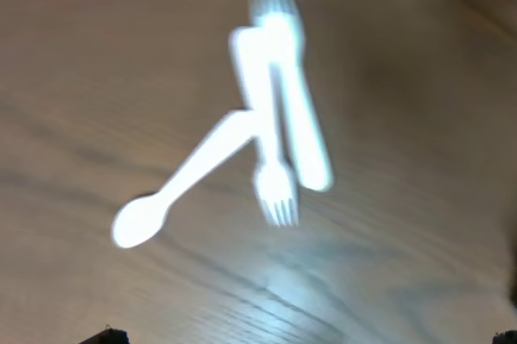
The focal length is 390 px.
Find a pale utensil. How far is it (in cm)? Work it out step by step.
Position in the image: (141, 218)
Opposite edges: (115, 241), (256, 117)
Size in pixels = sqrt((256 - 115)^2 + (241 - 117)^2) = 188 px
True size ≈ 16.6 cm
Depth = focal length * true size / size in pixels = 390 * 16.6 / 188 = 34.4 cm
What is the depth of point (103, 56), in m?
0.33
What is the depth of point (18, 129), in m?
0.34
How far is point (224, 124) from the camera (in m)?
0.32
